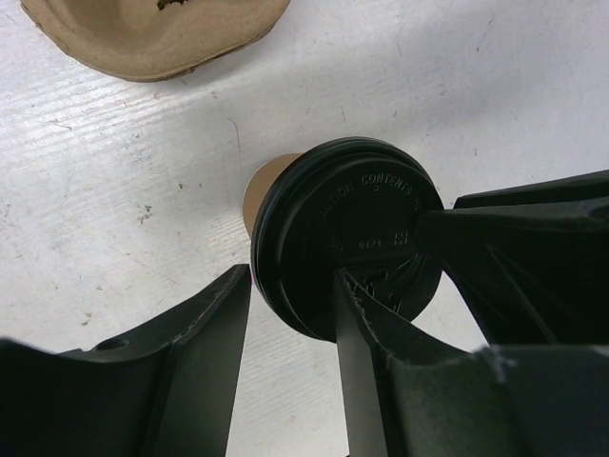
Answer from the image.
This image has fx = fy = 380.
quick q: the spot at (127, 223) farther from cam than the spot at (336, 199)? yes
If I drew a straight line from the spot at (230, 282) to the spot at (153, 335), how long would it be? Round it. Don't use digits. four centimetres
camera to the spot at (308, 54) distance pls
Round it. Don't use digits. twenty-two centimetres
